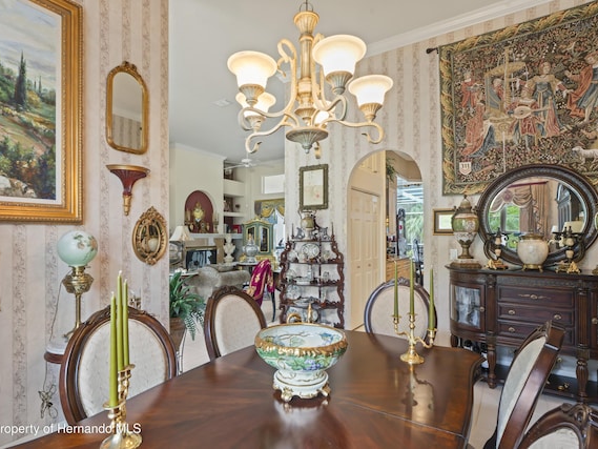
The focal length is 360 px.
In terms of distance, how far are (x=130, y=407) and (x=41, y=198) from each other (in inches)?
61.5

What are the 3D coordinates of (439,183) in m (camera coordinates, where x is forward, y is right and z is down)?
(3.71, 1.44, -0.42)

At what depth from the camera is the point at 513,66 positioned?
11.1 ft

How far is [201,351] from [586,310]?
354 centimetres

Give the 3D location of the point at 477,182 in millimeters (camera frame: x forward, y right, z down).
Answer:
(3501, 1719, -406)

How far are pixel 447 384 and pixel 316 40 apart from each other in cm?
188

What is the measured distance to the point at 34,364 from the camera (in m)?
2.08

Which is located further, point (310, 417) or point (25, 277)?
point (25, 277)

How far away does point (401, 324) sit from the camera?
2.38 m

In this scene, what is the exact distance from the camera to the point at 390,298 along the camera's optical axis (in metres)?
2.36

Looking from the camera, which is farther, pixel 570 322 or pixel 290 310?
pixel 290 310

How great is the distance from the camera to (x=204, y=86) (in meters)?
5.02

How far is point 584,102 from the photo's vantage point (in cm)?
307

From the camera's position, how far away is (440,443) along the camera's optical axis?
102cm

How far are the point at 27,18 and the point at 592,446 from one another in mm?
3018

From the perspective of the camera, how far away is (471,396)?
1.34 m

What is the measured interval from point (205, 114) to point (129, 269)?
14.0 feet

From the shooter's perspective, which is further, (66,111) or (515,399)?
(66,111)

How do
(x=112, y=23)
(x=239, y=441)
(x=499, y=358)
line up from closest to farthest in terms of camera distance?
1. (x=239, y=441)
2. (x=112, y=23)
3. (x=499, y=358)

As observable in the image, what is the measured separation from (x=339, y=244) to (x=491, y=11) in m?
2.80

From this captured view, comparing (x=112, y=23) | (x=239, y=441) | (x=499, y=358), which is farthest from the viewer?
(x=499, y=358)

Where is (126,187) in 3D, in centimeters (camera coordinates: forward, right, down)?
(252, -125, -27)

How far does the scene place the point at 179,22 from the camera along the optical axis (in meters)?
3.48
